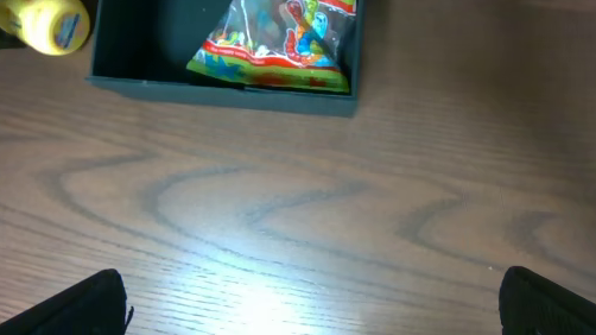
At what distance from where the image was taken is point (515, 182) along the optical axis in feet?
1.08

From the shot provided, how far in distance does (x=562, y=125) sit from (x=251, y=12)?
0.925 feet

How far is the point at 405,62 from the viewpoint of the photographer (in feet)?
1.11

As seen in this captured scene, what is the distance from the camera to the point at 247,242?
0.35 metres

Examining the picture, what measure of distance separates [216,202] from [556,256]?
29.9cm

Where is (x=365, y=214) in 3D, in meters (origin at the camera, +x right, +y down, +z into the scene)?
(0.059, 0.041, 0.339)

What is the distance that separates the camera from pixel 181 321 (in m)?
0.35

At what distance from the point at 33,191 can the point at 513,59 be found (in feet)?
1.49

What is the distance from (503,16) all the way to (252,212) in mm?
283

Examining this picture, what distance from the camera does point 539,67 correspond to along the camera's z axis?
0.33 meters

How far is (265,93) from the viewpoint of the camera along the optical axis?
0.909 feet

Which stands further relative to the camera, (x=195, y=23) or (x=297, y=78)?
(x=195, y=23)

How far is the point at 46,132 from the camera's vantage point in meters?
0.37

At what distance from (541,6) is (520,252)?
21.6cm

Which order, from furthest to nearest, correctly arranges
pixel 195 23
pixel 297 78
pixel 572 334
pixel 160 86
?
pixel 195 23 → pixel 297 78 → pixel 160 86 → pixel 572 334

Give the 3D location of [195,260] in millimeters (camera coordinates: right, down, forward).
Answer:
(-92, 84, 351)

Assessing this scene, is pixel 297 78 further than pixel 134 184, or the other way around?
pixel 134 184

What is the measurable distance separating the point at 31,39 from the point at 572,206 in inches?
18.92

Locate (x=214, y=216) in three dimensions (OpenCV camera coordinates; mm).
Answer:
(-75, 44, 351)

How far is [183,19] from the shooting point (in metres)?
0.36

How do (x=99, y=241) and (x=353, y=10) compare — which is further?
(x=99, y=241)

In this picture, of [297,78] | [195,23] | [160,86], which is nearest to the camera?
[160,86]

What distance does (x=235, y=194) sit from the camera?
0.35 m
